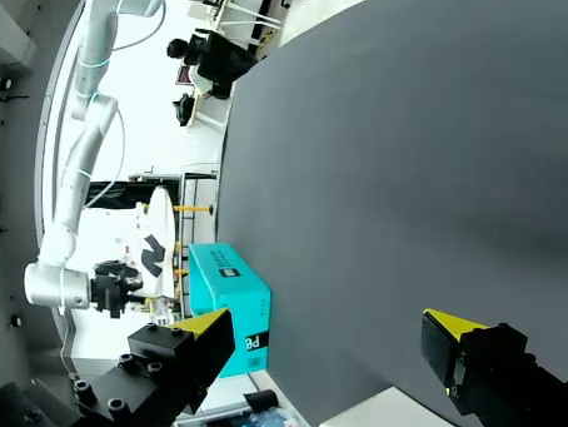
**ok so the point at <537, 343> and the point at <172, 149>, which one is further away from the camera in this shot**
point at <172, 149>

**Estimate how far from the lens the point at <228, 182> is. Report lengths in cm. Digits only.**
104.7

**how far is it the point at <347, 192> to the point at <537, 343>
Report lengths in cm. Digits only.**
36.3

